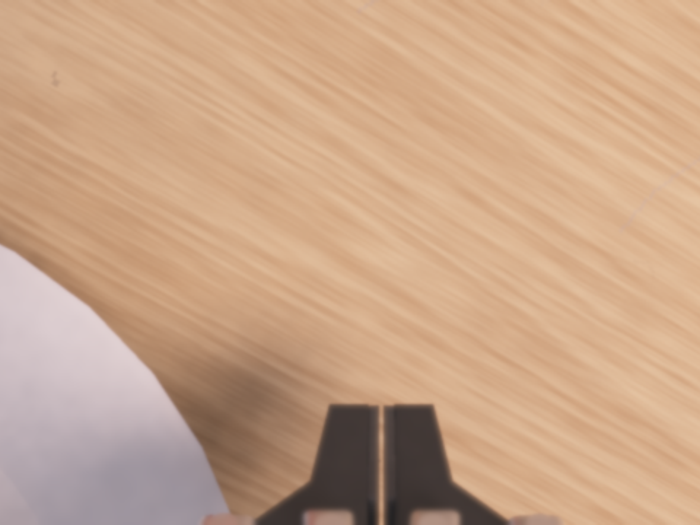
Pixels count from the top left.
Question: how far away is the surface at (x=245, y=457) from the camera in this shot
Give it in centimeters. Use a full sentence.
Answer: Along the camera's viewing axis, the surface at (x=245, y=457) is 16.7 centimeters out.

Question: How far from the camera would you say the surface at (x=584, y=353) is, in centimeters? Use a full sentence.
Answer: In this image, the depth of the surface at (x=584, y=353) is roughly 17.0 centimeters.

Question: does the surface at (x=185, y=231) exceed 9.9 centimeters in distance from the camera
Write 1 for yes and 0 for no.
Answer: 1

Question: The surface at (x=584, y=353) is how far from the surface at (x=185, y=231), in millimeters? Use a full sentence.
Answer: Measured in 3D, the distance from the surface at (x=185, y=231) to the surface at (x=584, y=353) is 99 millimeters.

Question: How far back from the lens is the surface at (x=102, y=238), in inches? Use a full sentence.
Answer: The z-distance from the camera to the surface at (x=102, y=238) is 6.4 inches.

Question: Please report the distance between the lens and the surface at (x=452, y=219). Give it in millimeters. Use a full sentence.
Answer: The camera is separated from the surface at (x=452, y=219) by 167 millimeters.

